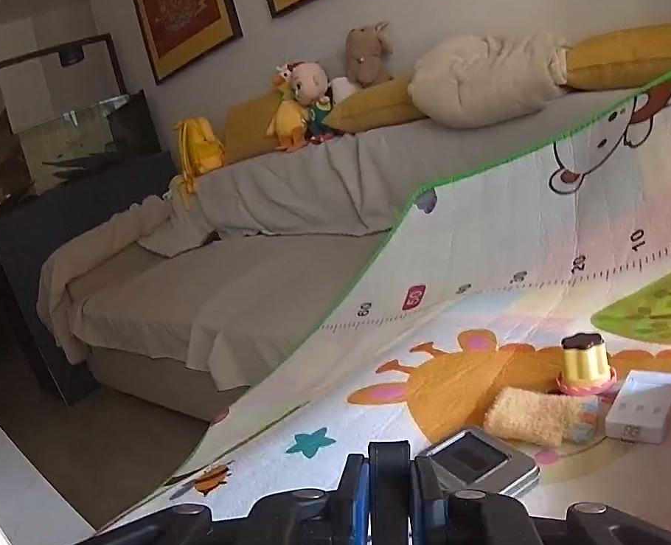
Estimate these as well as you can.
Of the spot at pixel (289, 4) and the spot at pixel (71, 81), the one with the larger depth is the spot at pixel (71, 81).
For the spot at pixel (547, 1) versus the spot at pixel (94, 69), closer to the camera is the spot at pixel (547, 1).
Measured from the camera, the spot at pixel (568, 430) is 0.4 metres away.
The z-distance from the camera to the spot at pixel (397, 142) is 1.5 metres.
